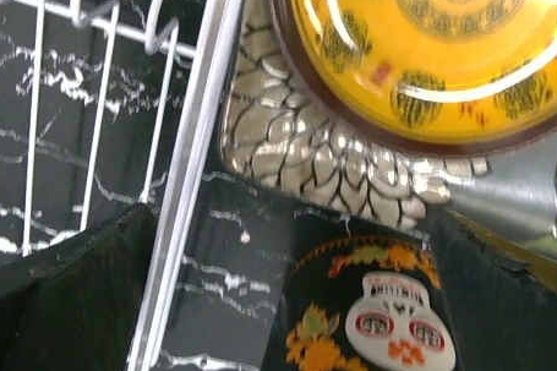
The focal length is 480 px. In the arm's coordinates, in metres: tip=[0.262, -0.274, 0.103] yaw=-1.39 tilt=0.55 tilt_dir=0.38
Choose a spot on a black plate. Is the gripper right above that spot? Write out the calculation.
Black plate: at (312, 152)
Where the gripper would land: (316, 146)
Offset right in the image ≈ -0.002 m
Offset up in the image ≈ -0.004 m
Image right, in the arm's axes = (cos(yaw), sin(yaw)) = (cos(-1.39), sin(-1.39)) = (0.180, -0.984)
Image up, in the arm's axes = (-sin(yaw), cos(yaw)) = (0.984, 0.180)
Move = offset right × image right + offset up × image up = -0.002 × (0.180, -0.984) + (-0.004) × (0.984, 0.180) = (-0.004, 0.001) m
Goal = tip + move = (0.262, -0.274) + (-0.004, 0.001) = (0.258, -0.273) m
Distance to move = √((-0.004)² + 0.001²) = 0.004 m
Lined up (within 0.02 m)? 0.004 < 0.02, so yes
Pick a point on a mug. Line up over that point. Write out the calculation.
Mug: at (375, 337)
Where the gripper would land: (316, 146)
Offset right in the image ≈ 0.028 m
Offset up in the image ≈ -0.056 m
Image right, in the arm's axes = (cos(yaw), sin(yaw)) = (cos(-1.39), sin(-1.39)) = (0.180, -0.984)
Image up, in the arm's axes = (-sin(yaw), cos(yaw)) = (0.984, 0.180)
Move = offset right × image right + offset up × image up = 0.028 × (0.180, -0.984) + (-0.056) × (0.984, 0.180) = (-0.050, -0.038) m
Goal = tip + move = (0.262, -0.274) + (-0.050, -0.038) = (0.212, -0.312) m
Distance to move = √((-0.050)² + (-0.038)²) = 0.063 m
Already lined up (within 0.02 m)? 0.063 ≥ 0.02, so no
